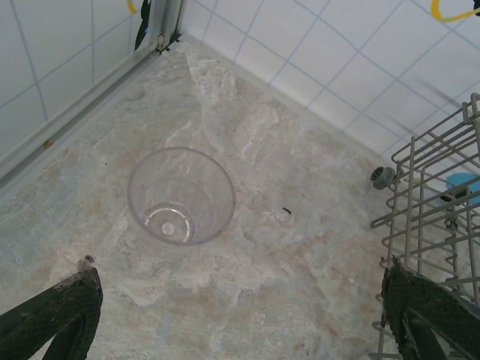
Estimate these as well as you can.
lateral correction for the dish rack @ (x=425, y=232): right by 271mm
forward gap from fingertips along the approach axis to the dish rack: 276mm
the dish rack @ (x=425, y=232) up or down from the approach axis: down
